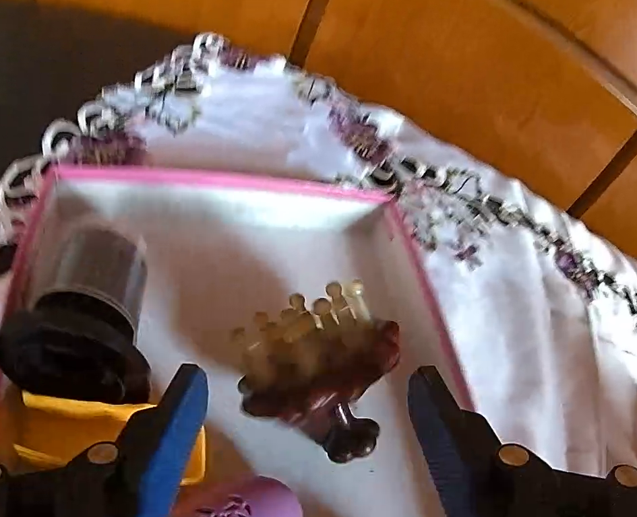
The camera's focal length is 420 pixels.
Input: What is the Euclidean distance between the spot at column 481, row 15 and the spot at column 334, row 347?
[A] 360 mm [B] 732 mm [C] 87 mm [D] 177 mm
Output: A
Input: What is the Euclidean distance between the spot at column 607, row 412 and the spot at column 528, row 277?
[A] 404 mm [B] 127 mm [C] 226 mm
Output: B
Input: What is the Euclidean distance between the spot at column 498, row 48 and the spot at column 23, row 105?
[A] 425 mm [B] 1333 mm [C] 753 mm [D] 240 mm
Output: A
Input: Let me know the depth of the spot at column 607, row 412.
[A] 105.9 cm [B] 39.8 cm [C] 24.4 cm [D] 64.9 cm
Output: C
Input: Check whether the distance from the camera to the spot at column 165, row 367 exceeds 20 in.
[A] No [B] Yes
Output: A
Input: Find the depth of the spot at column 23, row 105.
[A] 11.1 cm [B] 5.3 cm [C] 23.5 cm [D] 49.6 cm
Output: C
